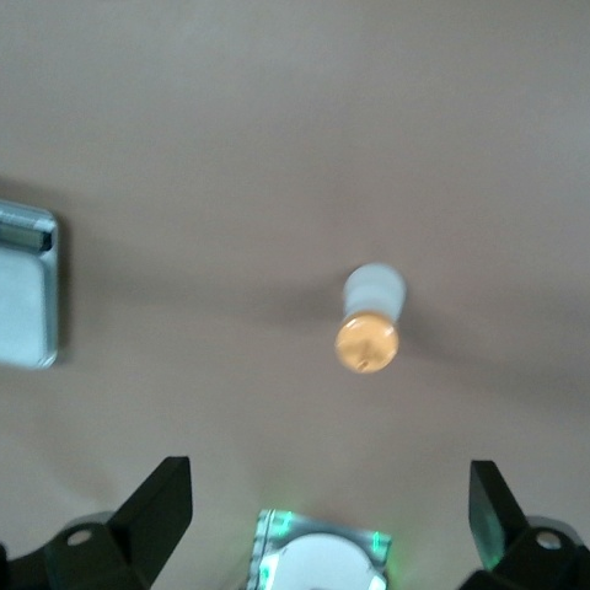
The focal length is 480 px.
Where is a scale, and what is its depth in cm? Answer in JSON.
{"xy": [14, 239], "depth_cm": 55.5}
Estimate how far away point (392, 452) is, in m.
0.639
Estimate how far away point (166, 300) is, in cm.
58.9
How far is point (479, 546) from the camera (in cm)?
13.6
